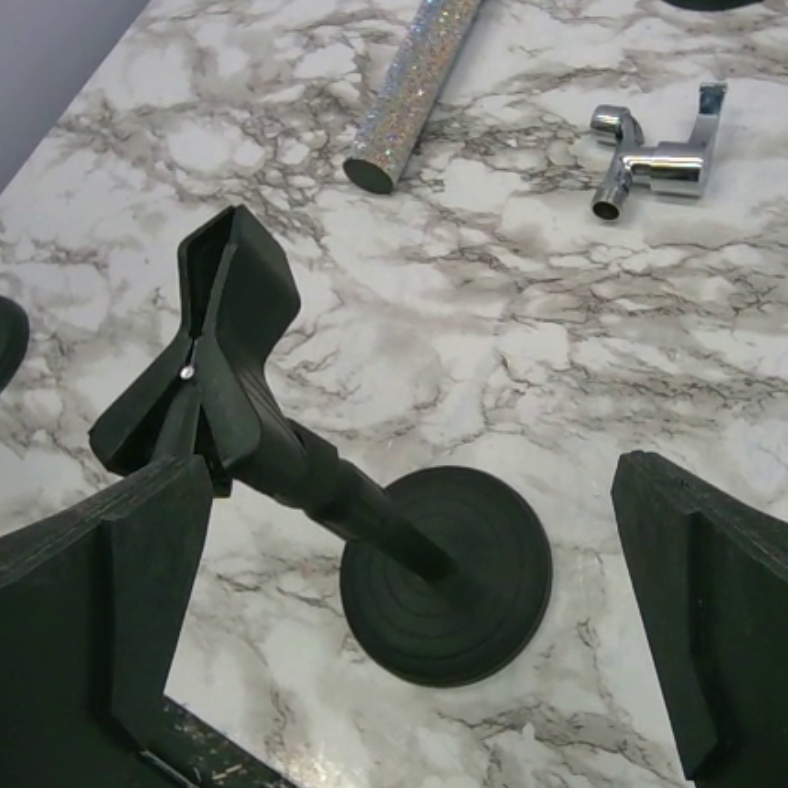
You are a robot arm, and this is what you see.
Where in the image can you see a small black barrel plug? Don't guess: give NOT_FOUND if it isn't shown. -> NOT_FOUND
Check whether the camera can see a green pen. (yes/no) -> No.
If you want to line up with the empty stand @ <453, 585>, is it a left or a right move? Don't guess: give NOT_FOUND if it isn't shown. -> Right.
